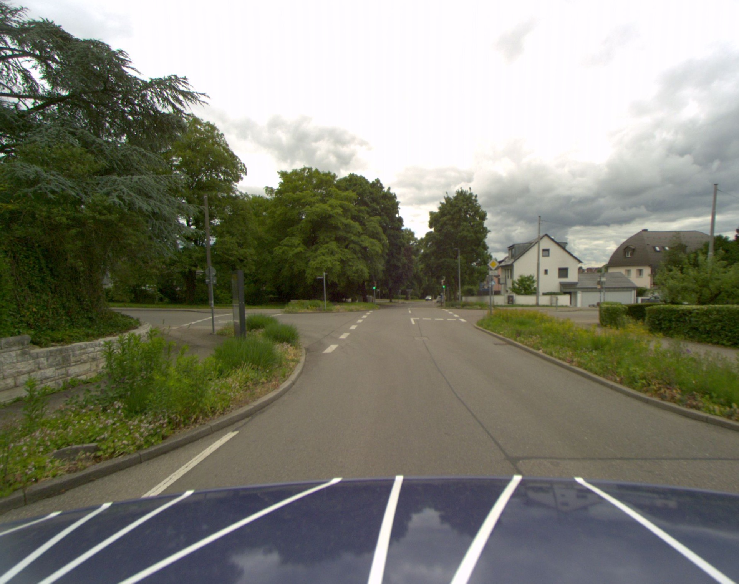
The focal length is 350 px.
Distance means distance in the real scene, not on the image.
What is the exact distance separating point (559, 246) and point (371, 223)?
23.5 metres

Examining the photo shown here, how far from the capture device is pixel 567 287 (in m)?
41.0

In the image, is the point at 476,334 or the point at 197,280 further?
the point at 197,280

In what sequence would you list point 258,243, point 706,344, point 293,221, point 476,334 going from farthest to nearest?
point 293,221
point 258,243
point 476,334
point 706,344

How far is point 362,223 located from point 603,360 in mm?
37171

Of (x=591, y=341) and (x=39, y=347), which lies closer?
(x=39, y=347)

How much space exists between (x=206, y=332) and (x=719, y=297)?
24.5 m

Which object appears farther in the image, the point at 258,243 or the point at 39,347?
the point at 258,243

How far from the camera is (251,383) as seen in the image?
6.43 meters

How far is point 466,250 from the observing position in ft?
127

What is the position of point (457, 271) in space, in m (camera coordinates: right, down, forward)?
(10.22, -2.26, 38.89)

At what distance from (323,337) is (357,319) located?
739cm

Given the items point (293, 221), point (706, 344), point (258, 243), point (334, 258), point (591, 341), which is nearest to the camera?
point (591, 341)

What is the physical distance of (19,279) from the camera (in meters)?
7.21

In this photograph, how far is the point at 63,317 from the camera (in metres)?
8.46

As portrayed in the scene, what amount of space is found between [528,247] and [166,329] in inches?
1677

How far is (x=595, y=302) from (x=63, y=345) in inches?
1865

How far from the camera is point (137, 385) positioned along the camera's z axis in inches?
190

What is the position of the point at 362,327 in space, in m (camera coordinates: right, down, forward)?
(-0.25, 1.77, 17.25)

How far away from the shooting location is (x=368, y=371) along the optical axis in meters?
8.04

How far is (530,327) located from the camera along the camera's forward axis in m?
13.4

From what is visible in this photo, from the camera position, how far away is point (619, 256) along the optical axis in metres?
52.1

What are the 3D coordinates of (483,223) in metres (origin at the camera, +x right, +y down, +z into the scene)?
(13.69, -8.13, 40.40)
